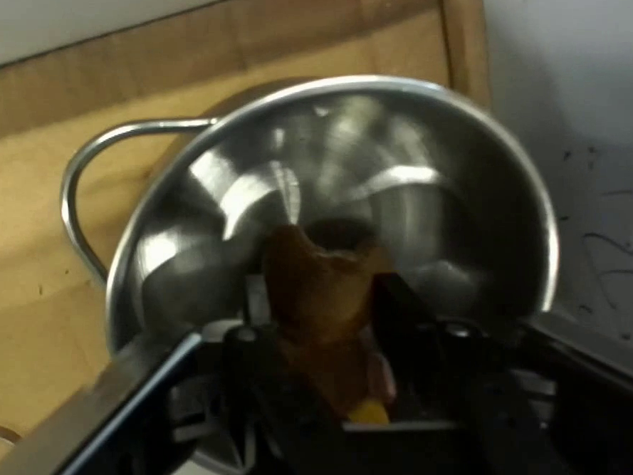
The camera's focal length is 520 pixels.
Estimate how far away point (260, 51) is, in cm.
16.1
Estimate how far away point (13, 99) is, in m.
0.159
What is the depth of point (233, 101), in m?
0.160
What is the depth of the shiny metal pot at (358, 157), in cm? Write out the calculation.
Actual size ≈ 14.2 cm
Edges: (65, 226), (544, 188)
Size in the image = √((544 - 65)² + (226 - 188)²) = 481 px
Distance from the camera = focal length × actual size / size in the image = 520 × 14.2 / 481 = 15.4 cm
